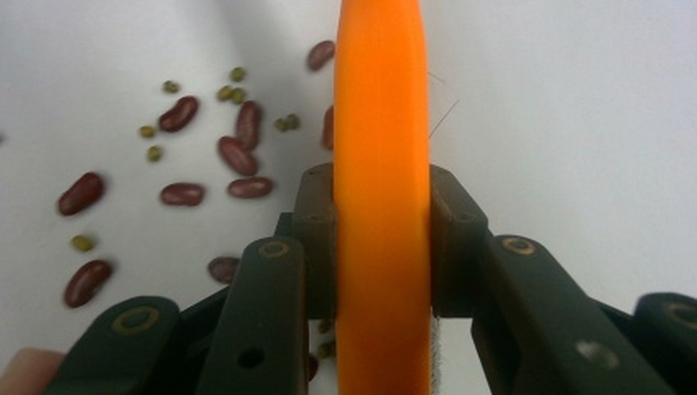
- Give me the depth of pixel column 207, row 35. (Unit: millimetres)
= 124
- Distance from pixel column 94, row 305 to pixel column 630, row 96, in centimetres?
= 25.8
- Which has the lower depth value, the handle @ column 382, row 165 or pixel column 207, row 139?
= handle @ column 382, row 165
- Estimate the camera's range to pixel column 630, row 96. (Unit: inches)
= 7.5
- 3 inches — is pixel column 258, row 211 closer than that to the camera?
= no
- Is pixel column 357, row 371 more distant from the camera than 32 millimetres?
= yes
